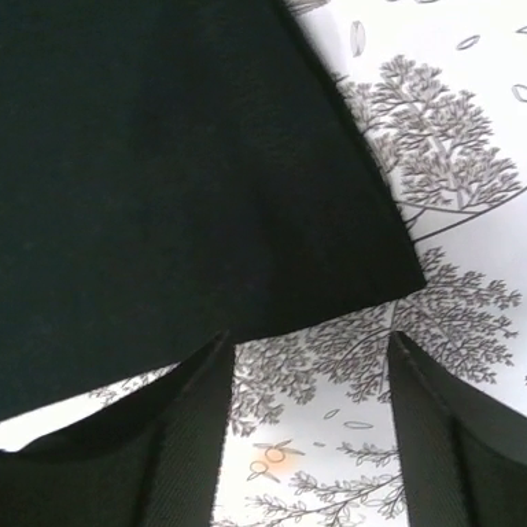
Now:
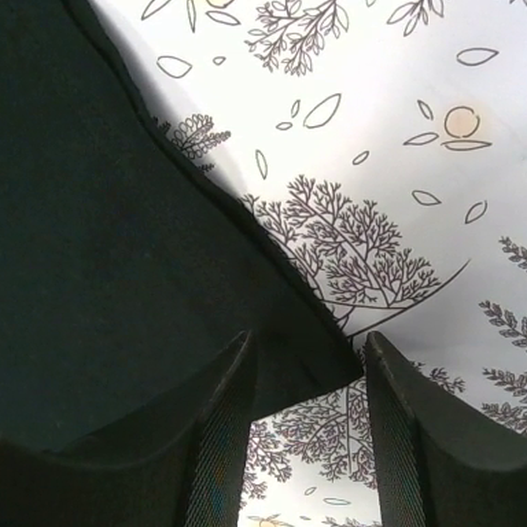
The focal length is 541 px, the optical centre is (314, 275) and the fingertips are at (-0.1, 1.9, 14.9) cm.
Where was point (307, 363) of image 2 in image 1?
[370, 269]
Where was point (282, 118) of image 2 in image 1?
out of view
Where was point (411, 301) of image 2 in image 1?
[485, 205]
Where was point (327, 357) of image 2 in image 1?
[390, 264]
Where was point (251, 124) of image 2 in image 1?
out of view
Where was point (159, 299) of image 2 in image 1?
[210, 185]
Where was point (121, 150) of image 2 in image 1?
out of view
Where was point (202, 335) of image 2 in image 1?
[253, 229]
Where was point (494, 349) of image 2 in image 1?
out of view
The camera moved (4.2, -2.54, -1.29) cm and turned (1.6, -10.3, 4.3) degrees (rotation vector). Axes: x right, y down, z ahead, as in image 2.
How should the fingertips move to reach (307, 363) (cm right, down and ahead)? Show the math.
Same point in image 1: (370, 269)
Lens distortion: small
Corrected for the turn = (370, 269) rotated by (-1.6, 10.3, -4.3) degrees = (471, 276)
Parallax in x = 471 - 307 = 164 px
Pixels from centre = 471 - 314 = 157 px
Depth = (focal length * move right - pixels from centre * move ahead) / parallax = (541 * 4.2 - 157 * (-1.29)) / 164 = (2272.2 - (-202.53)) / 164 = 2474.73 / 164 = 15.1 cm
Right of the camera = (x - centre x) * depth / focal length = (307 - 314) * 15.1 / 541 = -0.2 cm
Down from the camera = (y - centre y) * depth / focal length = (363 - 275) * 15.1 / 541 = 2.5 cm
Offset = (right, down, depth) - fingertips = (-0.2, 2.5, 15.1) - (-0.1, 1.9, 14.9) = (-0.1, 0.6, 0.2) cm
Between the fingers? yes
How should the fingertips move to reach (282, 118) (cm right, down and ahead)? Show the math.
Same point in image 1: out of view, so can't triangulate
Estimated depth ~ 13.1 cm
Right of the camera = (x - centre x) * depth / focal length = (282 - 314) * 13.1 / 541 = -0.8 cm
Down from the camera = (y - centre y) * depth / focal length = (118 - 275) * 13.1 / 541 = -3.8 cm
Offset = (right, down, depth) - fingertips = (-0.8, -3.8, 13.1) - (-0.1, 1.9, 14.9) = (-0.7, -5.7, -1.8) cm
Between the fingers? no
